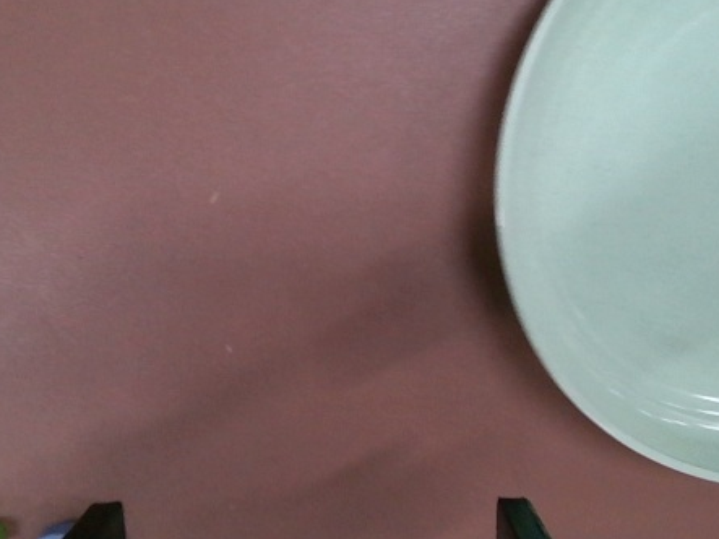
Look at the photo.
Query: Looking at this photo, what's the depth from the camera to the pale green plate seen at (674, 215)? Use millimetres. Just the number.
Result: 208
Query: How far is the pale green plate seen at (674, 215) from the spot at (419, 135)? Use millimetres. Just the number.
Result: 88
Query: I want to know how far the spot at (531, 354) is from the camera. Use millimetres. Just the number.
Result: 219
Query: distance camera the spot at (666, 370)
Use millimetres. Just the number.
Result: 215
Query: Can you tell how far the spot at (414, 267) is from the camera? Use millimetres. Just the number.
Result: 213
